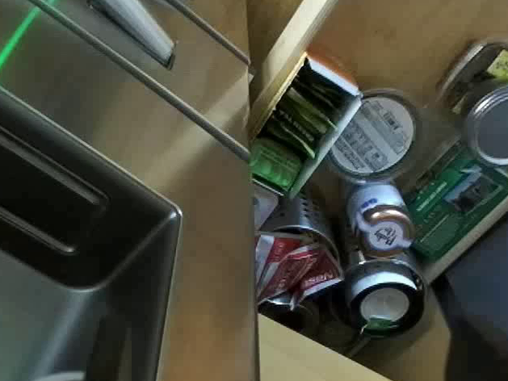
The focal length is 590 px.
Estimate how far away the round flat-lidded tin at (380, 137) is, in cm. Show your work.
True span ≈ 10.9 cm
Opposite edges: (353, 182), (405, 98)
Apparent span = √((405 - 353)² + (182 - 98)²) = 99 px
Distance = focal length × true span / apparent span = 590 × 10.9 / 99 = 65.0 cm
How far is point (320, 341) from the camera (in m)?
0.81
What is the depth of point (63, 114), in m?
0.32
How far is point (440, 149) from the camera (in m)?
0.70
